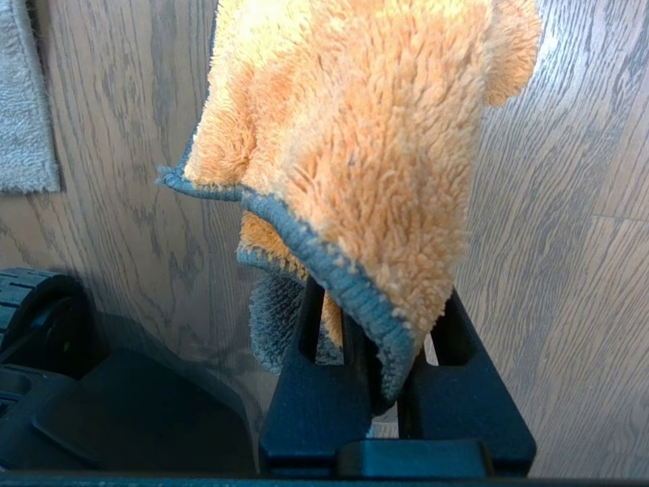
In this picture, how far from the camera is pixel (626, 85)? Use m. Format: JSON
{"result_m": 0.371}

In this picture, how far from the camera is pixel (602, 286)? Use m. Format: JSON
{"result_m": 0.454}

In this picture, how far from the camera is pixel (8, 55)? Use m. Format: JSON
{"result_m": 0.394}

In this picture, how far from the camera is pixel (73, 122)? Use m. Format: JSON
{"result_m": 0.431}

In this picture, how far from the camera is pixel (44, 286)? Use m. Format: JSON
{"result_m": 0.442}

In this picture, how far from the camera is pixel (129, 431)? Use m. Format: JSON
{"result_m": 0.419}

